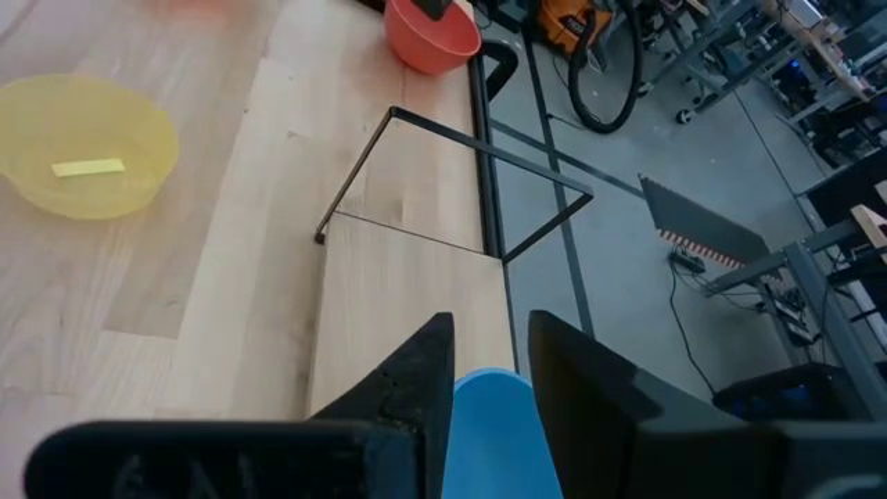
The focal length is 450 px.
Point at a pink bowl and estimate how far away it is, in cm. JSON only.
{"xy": [435, 46], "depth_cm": 59.5}
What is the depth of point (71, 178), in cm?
35.4
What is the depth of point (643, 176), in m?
2.728
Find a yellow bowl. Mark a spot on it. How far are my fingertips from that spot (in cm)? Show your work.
Where the fingertips would meet: pixel (489, 328), depth ≈ 10.9 cm
Yellow bowl: pixel (75, 119), depth ≈ 36.7 cm
Forward = object depth − fingertip depth = 36.7 − 10.9 = 25.8 cm
Right of the fingertips ≈ -31.8 cm
Down from the fingertips ≈ -12.8 cm
Straight-line distance = √(forward² + right² + down²) = √(25.8² + (-31.8)² + (-12.8)²) = 42.9 cm
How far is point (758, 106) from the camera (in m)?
4.793
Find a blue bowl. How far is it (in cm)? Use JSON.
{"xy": [501, 466], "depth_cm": 31.0}
